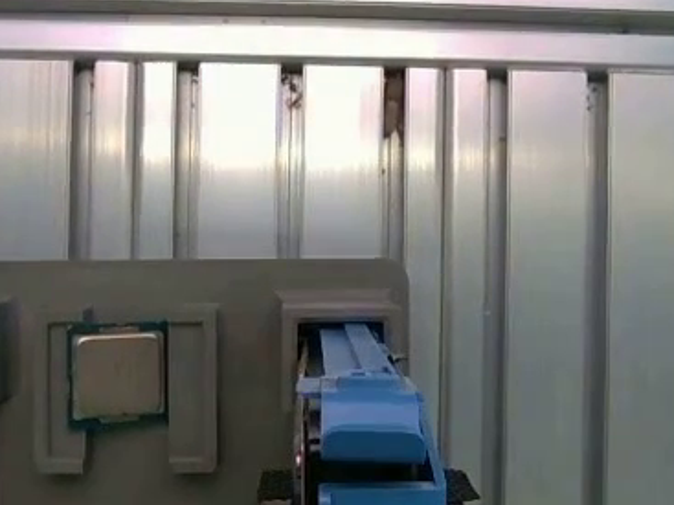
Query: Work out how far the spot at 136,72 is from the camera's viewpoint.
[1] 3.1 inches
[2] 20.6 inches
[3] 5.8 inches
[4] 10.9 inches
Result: 4
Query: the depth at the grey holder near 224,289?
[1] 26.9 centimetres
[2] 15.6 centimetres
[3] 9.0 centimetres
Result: 1
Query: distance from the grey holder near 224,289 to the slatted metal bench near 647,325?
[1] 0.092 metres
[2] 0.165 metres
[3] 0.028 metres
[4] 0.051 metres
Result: 2
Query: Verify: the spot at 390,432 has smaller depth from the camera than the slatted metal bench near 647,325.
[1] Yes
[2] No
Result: 1
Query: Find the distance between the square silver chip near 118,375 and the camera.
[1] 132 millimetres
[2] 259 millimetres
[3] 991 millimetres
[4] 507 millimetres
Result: 2
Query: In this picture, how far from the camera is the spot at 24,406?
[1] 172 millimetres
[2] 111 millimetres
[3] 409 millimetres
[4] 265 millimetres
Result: 4
